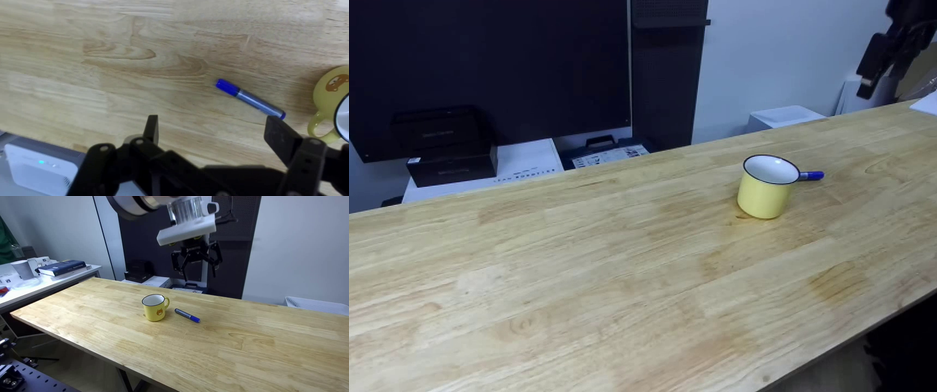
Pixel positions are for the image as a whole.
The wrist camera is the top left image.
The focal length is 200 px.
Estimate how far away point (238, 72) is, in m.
0.34
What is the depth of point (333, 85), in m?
0.28
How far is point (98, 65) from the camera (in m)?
0.39
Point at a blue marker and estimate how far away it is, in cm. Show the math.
Position in the image: (251, 99)
Opposite edges: (217, 81), (284, 117)
Size in pixels = √((284 - 217)² + (117 - 81)²) = 76 px
Physical size ≈ 12.8 cm
Distance = focal length · physical size / size in pixels = 200 · 12.8 / 76 = 33.7 cm
